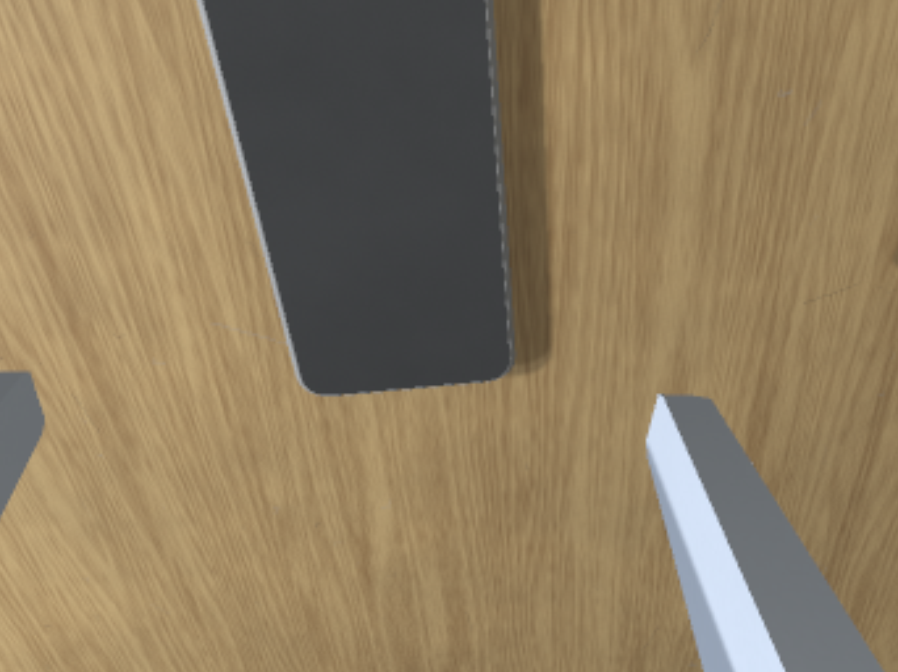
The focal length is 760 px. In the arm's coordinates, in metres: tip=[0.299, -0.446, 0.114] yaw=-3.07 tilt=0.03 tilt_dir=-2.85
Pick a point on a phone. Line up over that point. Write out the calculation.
Phone: at (368, 135)
Going straight down, the gripper lands at: (369, 134)
Offset right in the picture ≈ 0.000 m
Offset up in the picture ≈ 0.000 m
Picture right, in the arm's axes = (cos(yaw), sin(yaw)) = (cos(-3.07), sin(-3.07)) = (-0.997, -0.072)
Picture up, in the arm's axes = (-sin(yaw), cos(yaw)) = (0.072, -0.997)
Move = offset right · picture right + offset up · picture up = 0.000 · (-0.997, -0.072) + 0.000 · (0.072, -0.997) = (0.000, 0.000) m
Target = tip + move = (0.299, -0.446) + (0.000, 0.000) = (0.299, -0.446) m
Distance to move = √(0.000² + 0.000²) = 0.000 m
Lined up before moving (within 0.02 m)? 0.000 < 0.02, so yes
